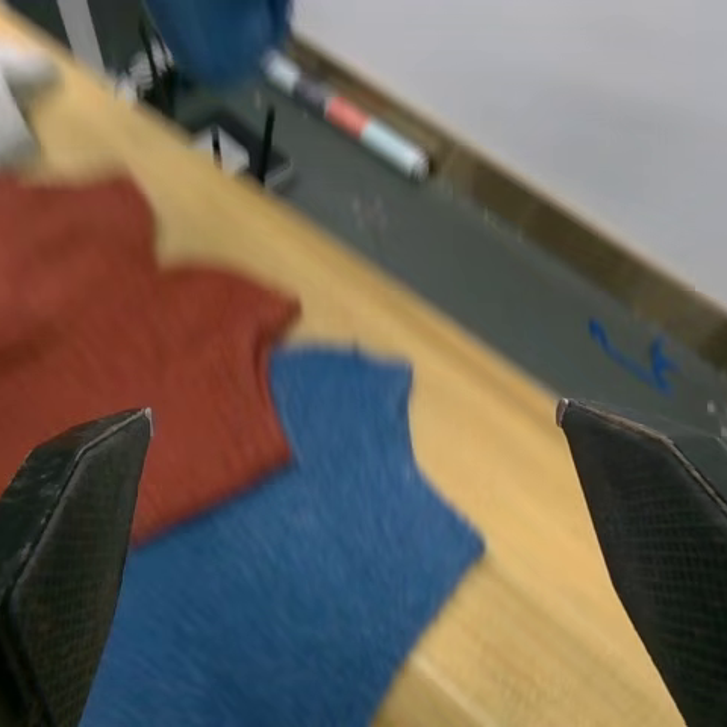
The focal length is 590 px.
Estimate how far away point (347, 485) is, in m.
0.192
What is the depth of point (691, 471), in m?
0.070
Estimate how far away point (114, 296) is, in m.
0.226
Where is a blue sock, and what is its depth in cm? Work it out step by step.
Pixel: (276, 585)
Edges: (198, 516), (407, 653)
Apparent span = sqrt((407 - 198)**2 + (653 - 516)**2) = 250 px
Real span ~ 7.4 cm
Distance from the camera = focal length * real span / apparent span = 590 * 7.4 / 250 = 17.5 cm
